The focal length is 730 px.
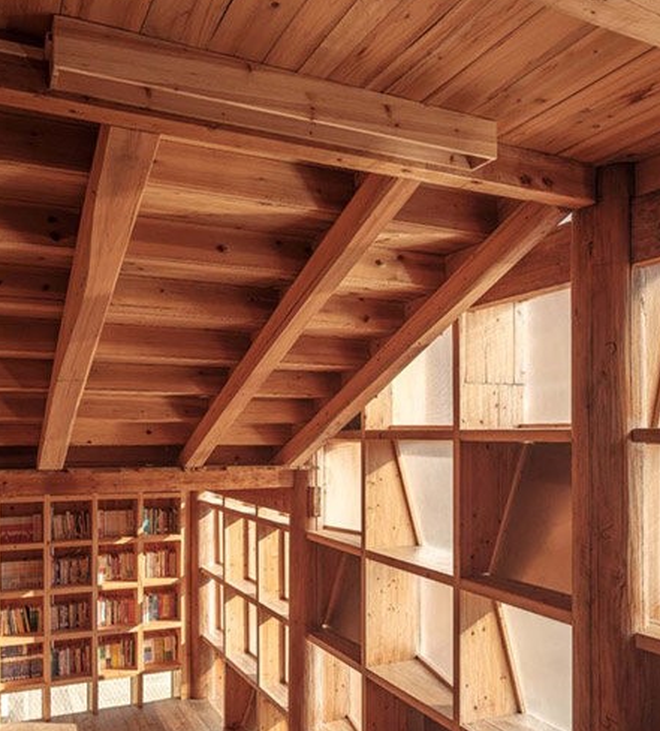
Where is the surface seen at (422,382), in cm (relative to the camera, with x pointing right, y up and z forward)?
(45, -10, 360)

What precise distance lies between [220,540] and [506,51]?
187 inches

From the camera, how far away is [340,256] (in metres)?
2.31

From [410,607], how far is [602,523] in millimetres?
1698

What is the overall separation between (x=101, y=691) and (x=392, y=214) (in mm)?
5439

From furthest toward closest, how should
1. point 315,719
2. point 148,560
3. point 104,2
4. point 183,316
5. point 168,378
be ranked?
point 148,560 > point 315,719 > point 168,378 > point 183,316 > point 104,2

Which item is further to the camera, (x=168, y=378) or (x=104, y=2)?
(x=168, y=378)

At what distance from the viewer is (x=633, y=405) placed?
2143 mm

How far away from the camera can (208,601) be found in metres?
6.11

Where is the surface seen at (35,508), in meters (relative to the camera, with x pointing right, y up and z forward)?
(-2.45, -1.20, 5.89)

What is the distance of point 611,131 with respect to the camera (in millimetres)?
2023

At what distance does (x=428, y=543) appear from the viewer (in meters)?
3.58

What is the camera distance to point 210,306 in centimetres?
268

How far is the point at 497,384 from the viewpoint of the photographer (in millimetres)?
3038

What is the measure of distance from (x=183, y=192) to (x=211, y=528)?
443 centimetres

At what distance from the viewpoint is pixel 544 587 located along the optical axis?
2666 millimetres

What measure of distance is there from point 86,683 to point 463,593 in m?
4.40

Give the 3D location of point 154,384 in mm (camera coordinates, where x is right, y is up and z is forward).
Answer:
(-758, -93, 3141)

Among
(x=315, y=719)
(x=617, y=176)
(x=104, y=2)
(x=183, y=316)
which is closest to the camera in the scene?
(x=104, y=2)

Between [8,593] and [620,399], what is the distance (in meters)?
5.26

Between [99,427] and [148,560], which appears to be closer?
[99,427]

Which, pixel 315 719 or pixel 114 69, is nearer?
pixel 114 69

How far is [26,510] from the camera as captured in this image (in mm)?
5873
